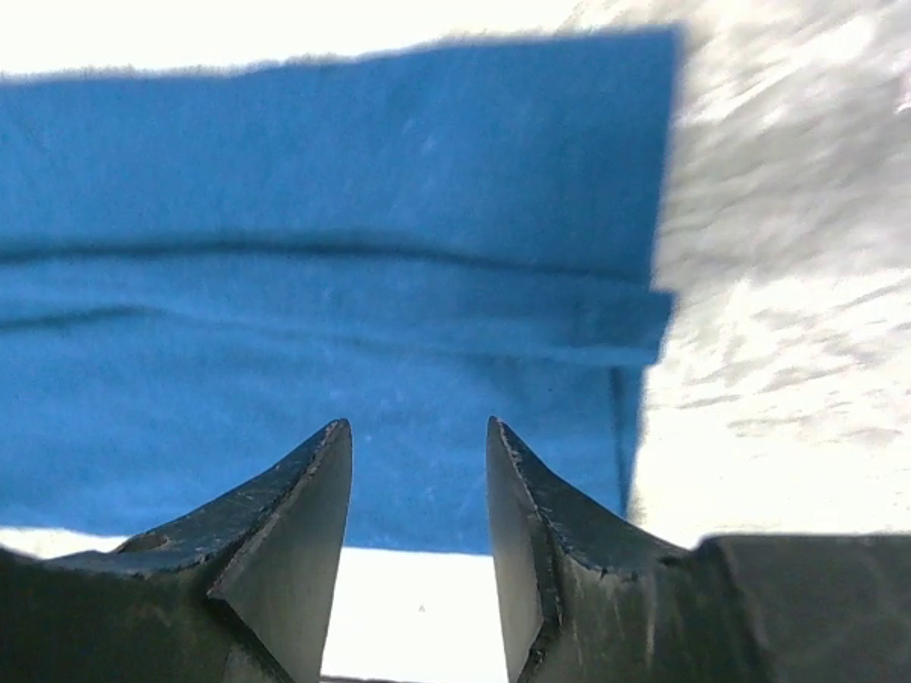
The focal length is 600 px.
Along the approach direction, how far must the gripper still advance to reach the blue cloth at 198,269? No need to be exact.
7 cm.
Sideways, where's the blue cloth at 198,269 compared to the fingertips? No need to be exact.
Left 7 cm.
